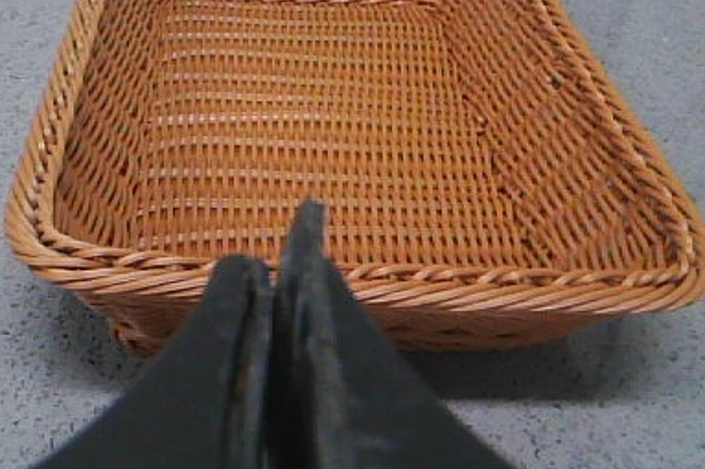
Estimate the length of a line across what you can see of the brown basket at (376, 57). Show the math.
Real span ≈ 24.3 cm
Edges: (34, 123), (632, 117)
Span in pixels = √((632 - 34)² + (123 - 117)²) = 598 px
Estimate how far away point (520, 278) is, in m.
0.292
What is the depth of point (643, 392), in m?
0.342
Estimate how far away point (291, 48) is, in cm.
51.7
